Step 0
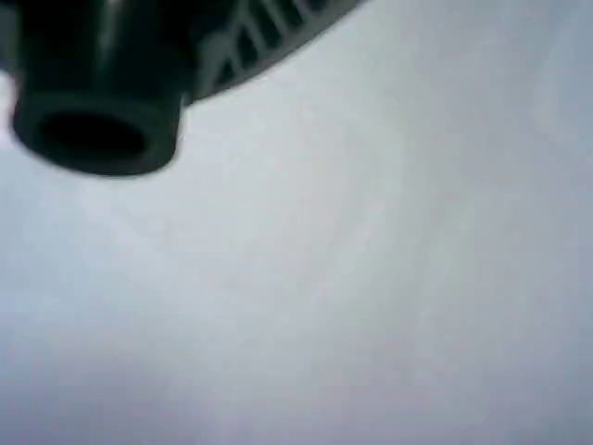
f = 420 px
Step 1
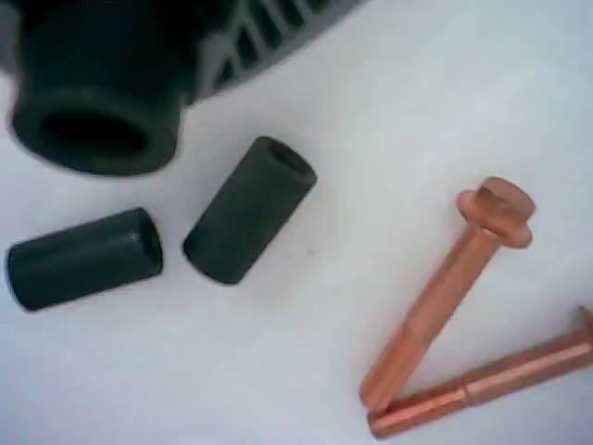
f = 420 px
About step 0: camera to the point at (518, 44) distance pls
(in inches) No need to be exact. 7 inches
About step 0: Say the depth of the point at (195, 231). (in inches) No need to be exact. 8 inches
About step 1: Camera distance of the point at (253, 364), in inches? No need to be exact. 7 inches
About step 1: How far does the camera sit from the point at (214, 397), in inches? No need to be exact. 7 inches
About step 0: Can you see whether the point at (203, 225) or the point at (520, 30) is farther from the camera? the point at (203, 225)
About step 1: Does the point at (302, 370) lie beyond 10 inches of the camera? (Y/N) N
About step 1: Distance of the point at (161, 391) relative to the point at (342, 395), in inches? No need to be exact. 3 inches
